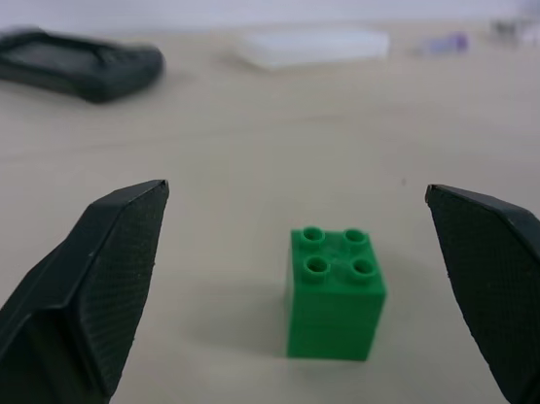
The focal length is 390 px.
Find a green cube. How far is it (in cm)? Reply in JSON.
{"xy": [336, 292], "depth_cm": 12.7}
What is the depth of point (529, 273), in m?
0.064
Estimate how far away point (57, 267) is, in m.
0.061
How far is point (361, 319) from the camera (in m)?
0.131
